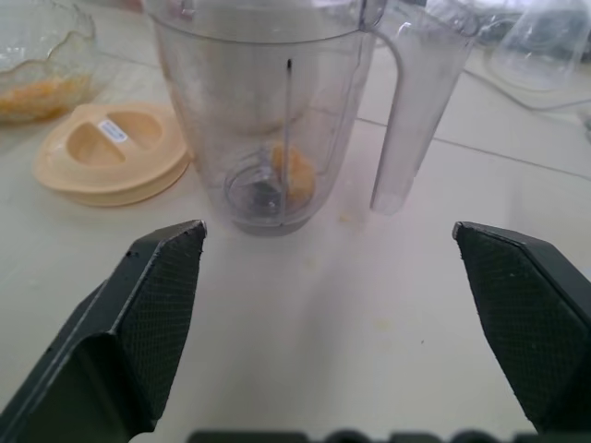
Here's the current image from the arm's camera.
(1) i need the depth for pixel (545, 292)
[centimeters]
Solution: 6.5
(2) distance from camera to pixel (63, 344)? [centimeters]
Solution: 5.4
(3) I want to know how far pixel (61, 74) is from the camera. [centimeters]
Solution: 32.6
